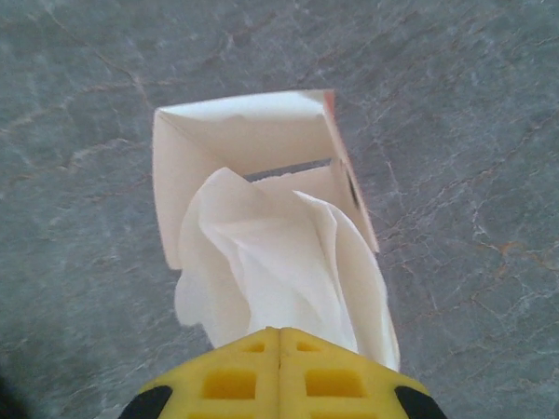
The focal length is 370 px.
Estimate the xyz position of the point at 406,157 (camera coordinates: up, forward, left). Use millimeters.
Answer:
(35, 243, -85)

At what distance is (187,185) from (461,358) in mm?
208

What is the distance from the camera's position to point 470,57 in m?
0.26

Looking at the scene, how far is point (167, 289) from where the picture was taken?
22.3 cm

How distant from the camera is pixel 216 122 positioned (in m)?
0.11

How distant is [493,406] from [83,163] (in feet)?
0.98

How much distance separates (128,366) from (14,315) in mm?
75

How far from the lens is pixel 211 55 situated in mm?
247

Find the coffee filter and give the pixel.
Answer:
(279, 260)

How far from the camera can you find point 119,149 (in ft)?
0.77

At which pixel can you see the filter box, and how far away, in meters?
(251, 139), 0.116 meters

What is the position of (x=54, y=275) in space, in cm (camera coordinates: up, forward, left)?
(-4.0, 22.1, 13.7)

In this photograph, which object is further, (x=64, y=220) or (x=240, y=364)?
(x=64, y=220)

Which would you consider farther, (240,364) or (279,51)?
(279,51)

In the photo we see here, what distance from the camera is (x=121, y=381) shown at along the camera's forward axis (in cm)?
21.4

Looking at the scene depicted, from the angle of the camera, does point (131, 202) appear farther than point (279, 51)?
No

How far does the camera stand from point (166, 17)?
24.9 centimetres

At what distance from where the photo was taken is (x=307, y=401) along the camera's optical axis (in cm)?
5.9

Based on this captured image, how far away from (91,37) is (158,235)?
0.468ft
